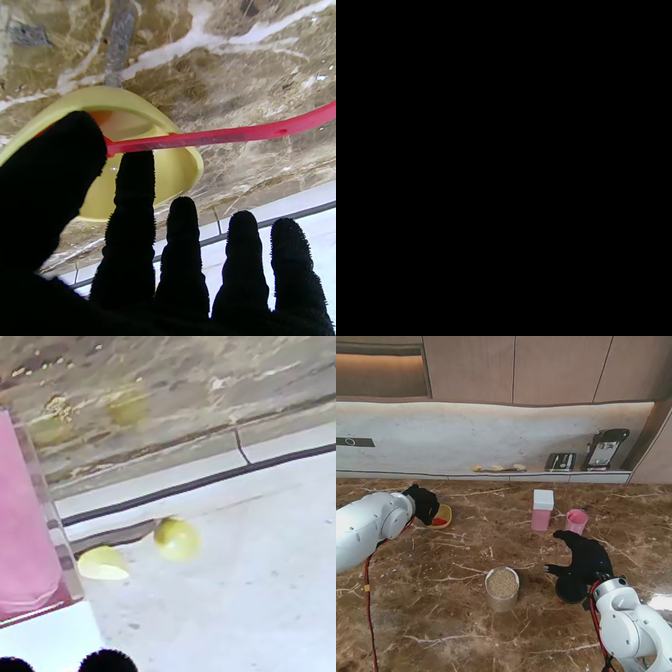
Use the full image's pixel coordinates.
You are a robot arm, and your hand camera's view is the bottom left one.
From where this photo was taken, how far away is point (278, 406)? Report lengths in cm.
52.8 cm

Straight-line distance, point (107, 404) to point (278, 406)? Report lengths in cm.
20.1 cm

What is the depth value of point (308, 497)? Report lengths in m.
0.643 m

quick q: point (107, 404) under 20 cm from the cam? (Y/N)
N

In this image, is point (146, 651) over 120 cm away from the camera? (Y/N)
N

